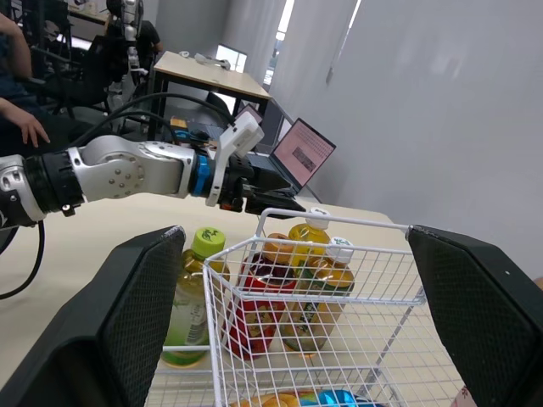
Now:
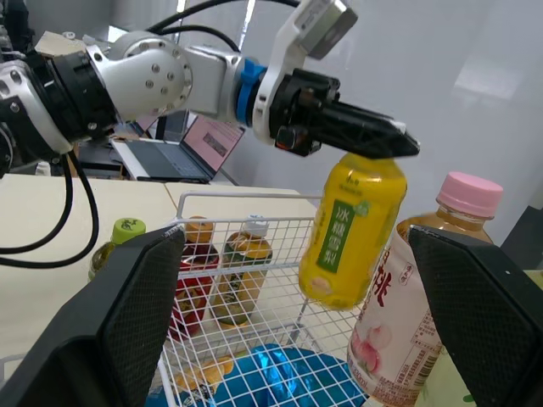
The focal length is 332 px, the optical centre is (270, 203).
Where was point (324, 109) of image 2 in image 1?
moved
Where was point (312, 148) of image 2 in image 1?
moved
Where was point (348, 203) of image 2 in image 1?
hidden
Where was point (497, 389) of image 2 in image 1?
on the gripper
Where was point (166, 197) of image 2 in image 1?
hidden
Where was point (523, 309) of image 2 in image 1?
on the gripper
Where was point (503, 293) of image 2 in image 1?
on the gripper
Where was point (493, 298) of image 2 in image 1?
on the gripper
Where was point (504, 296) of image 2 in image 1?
on the gripper
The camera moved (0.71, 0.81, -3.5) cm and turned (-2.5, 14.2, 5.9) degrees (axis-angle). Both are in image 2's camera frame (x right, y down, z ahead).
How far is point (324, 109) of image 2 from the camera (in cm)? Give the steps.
Match in image 1: it moved, so can't triangulate
Depth ≈ 24.8 cm
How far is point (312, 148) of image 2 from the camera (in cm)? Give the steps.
Match in image 1: it moved, so can't triangulate
Depth ≈ 27.0 cm
